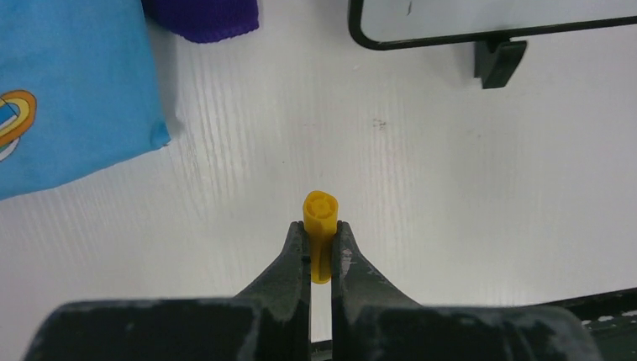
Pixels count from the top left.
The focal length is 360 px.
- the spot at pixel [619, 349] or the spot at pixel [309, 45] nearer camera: The spot at pixel [309, 45].
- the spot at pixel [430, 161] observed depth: 22.0cm.
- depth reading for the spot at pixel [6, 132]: 17.8cm.
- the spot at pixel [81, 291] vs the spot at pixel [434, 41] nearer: The spot at pixel [434, 41].
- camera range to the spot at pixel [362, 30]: 16.5cm.
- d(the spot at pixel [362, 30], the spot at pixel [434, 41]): 4.0cm.
